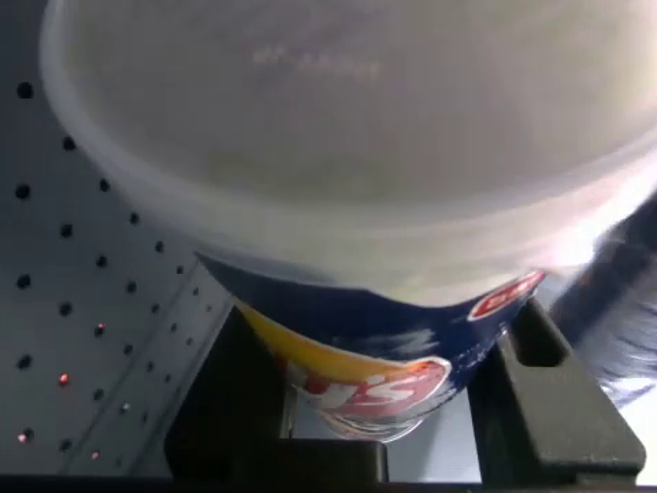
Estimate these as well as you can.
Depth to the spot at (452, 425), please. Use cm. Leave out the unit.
25.5
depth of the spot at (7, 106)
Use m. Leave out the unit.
0.149
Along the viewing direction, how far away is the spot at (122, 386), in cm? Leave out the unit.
23.3
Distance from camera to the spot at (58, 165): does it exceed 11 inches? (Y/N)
N.
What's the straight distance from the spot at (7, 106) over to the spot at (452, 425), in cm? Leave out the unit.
25.3
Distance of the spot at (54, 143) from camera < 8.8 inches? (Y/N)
Y.
